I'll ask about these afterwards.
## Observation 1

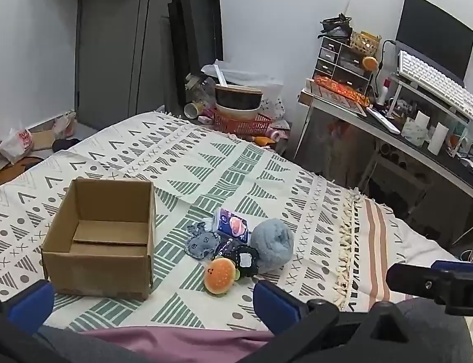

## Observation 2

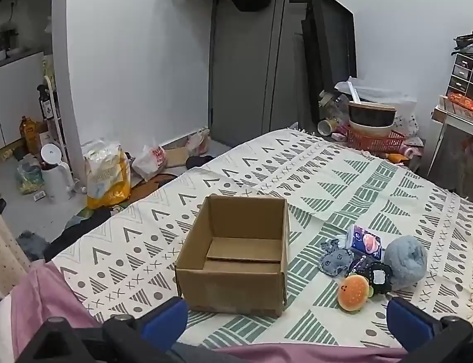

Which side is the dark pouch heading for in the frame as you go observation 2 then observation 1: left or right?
left
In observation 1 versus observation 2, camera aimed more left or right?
right
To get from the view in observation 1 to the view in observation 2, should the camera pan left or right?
left
